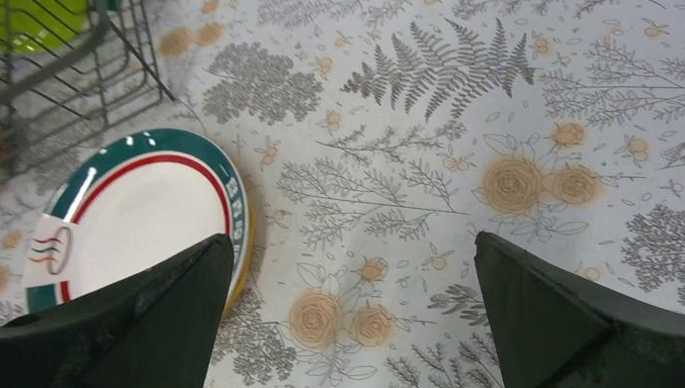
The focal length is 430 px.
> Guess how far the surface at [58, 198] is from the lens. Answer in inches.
14.6 in or so.
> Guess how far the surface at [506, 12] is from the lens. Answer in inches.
13.9 in or so.
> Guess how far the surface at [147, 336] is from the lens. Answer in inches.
3.6 in or so.
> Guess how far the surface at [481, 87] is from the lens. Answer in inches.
13.2 in or so.
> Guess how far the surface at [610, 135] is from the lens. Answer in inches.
11.6 in or so.
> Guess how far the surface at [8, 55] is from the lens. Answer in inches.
18.3 in or so.
